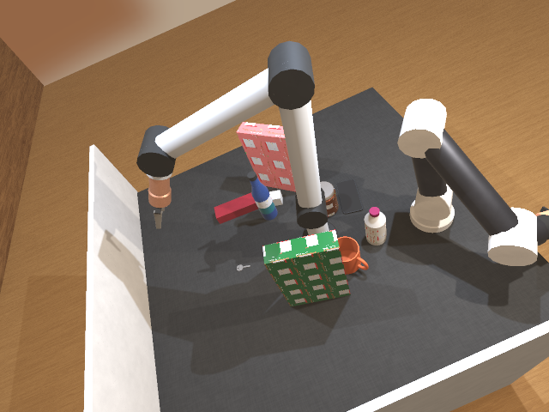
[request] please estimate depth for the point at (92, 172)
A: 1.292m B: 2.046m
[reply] A
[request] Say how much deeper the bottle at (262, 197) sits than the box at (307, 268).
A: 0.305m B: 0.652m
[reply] A
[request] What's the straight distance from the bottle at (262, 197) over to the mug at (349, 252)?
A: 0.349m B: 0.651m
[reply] A
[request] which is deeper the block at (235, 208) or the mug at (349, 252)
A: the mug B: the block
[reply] B
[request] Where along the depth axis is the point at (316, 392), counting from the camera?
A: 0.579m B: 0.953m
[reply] B
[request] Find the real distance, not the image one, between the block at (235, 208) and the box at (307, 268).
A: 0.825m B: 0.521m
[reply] B
